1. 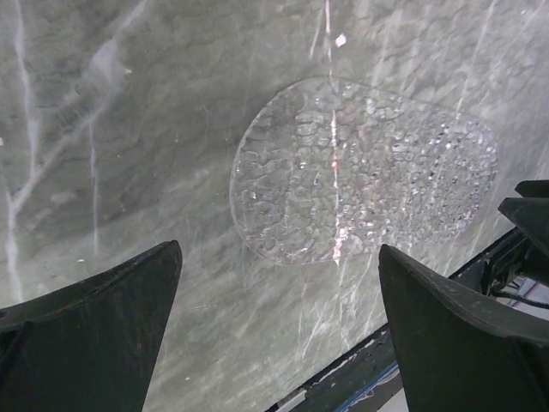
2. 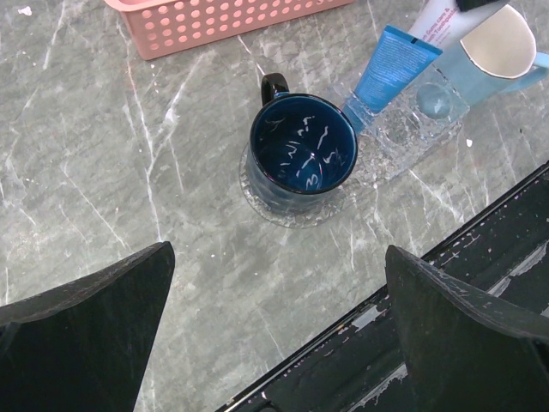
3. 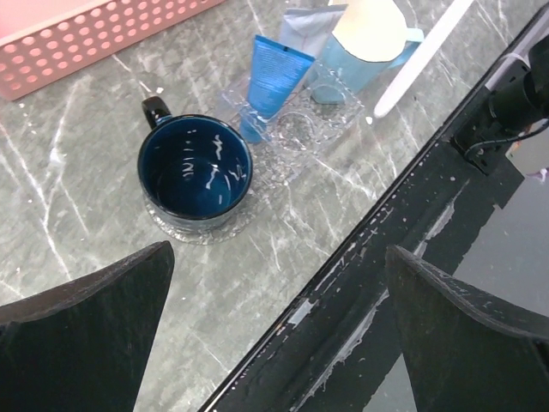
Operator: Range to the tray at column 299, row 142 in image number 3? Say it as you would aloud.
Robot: forty-two centimetres
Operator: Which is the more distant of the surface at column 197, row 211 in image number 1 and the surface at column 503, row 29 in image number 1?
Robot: the surface at column 503, row 29 in image number 1
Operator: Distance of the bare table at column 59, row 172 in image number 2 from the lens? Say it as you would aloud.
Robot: thirty-five centimetres
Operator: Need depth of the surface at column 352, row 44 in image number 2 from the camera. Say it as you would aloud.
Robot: forty-four centimetres
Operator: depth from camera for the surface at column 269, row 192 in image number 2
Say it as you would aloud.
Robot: thirty-one centimetres
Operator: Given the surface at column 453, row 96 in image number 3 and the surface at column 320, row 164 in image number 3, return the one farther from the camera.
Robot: the surface at column 453, row 96 in image number 3
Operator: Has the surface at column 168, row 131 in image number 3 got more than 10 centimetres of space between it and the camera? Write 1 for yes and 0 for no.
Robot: 1
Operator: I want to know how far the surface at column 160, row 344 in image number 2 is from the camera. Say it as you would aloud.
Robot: thirty-three centimetres
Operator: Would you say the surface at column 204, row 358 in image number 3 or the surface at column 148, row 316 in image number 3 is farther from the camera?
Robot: the surface at column 204, row 358 in image number 3
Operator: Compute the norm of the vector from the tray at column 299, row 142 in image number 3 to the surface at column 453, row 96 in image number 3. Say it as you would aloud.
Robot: twenty-four centimetres
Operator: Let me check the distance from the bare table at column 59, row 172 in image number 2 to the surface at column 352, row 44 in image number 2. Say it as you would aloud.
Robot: thirty-five centimetres
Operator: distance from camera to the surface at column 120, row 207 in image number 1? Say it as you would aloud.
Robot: seventeen centimetres
